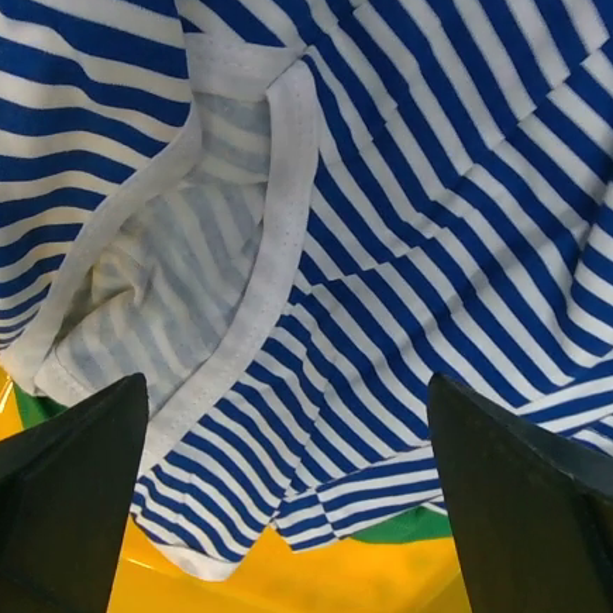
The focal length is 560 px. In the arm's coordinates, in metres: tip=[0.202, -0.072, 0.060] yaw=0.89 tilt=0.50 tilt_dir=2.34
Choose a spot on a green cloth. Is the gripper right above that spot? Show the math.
Green cloth: at (416, 524)
Spot straight below the gripper: (282, 351)
Gap right in the image ≈ 0.055 m
Gap up in the image ≈ -0.089 m
Image right, in the arm's axes = (cos(yaw), sin(yaw)) = (cos(0.89), sin(0.89)) = (0.629, 0.777)
Image up, in the arm's axes = (-sin(yaw), cos(yaw)) = (-0.777, 0.629)
Move = gap right × image right + gap up × image up = 0.055 × (0.629, 0.777) + (-0.089) × (-0.777, 0.629) = (0.104, -0.013) m
Target = tip + move = (0.202, -0.072) + (0.104, -0.013) = (0.306, -0.085) m
Distance to move = √(0.104² + (-0.013)²) = 0.105 m
Lined up (within 0.02 m)? 0.105 ≥ 0.02, so no
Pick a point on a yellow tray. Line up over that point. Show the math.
Yellow tray: at (351, 596)
Spot straight below the gripper: (282, 351)
Gap right in the image ≈ 0.034 m
Gap up in the image ≈ -0.140 m
Image right, in the arm's axes = (cos(yaw), sin(yaw)) = (cos(0.89), sin(0.89)) = (0.629, 0.777)
Image up, in the arm's axes = (-sin(yaw), cos(yaw)) = (-0.777, 0.629)
Move = gap right × image right + gap up × image up = 0.034 × (0.629, 0.777) + (-0.140) × (-0.777, 0.629) = (0.130, -0.062) m
Target = tip + move = (0.202, -0.072) + (0.130, -0.062) = (0.332, -0.134) m
Distance to move = √(0.130² + (-0.062)²) = 0.144 m
Lined up before the move (within 0.02 m)? 0.144 ≥ 0.02, so no
